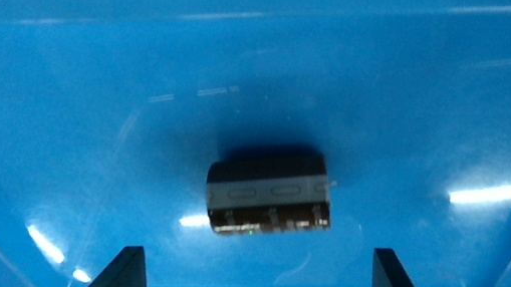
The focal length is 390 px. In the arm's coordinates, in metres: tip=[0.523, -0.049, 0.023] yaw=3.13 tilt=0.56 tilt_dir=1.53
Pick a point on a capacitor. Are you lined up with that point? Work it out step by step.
Capacitor: pixel (268, 198)
Where the gripper would land: (262, 213)
Offset right in the picture ≈ 0.006 m
Offset up in the picture ≈ 0.042 m
Picture right, in the arm's axes = (cos(yaw), sin(yaw)) = (cos(3.13), sin(3.13)) = (-1.000, 0.012)
Picture up, in the arm's axes = (-sin(yaw), cos(yaw)) = (-0.012, -1.000)
Move = offset right × picture right + offset up × picture up = 0.006 × (-1.000, 0.012) + 0.042 × (-0.012, -1.000) = (-0.007, -0.042) m
Target = tip + move = (0.523, -0.049) + (-0.007, -0.042) = (0.516, -0.091) m
Length of the move = √((-0.007)² + (-0.042)²) = 0.043 m
Lined up (within 0.02 m)? 0.043 ≥ 0.02, so no
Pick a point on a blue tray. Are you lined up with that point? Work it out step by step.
Blue tray: pixel (441, 78)
Where the gripper would land: (262, 213)
Offset right in the picture ≈ 0.068 m
Offset up in the picture ≈ 0.077 m
Picture right, in the arm's axes = (cos(yaw), sin(yaw)) = (cos(3.13), sin(3.13)) = (-1.000, 0.012)
Picture up, in the arm's axes = (-sin(yaw), cos(yaw)) = (-0.012, -1.000)
Move = offset right × picture right + offset up × picture up = 0.068 × (-1.000, 0.012) + 0.077 × (-0.012, -1.000) = (-0.069, -0.076) m
Target = tip + move = (0.523, -0.049) + (-0.069, -0.076) = (0.454, -0.125) m
Length of the move = √((-0.069)² + (-0.076)²) = 0.103 m
Lined up (within 0.02 m)? 0.103 ≥ 0.02, so no
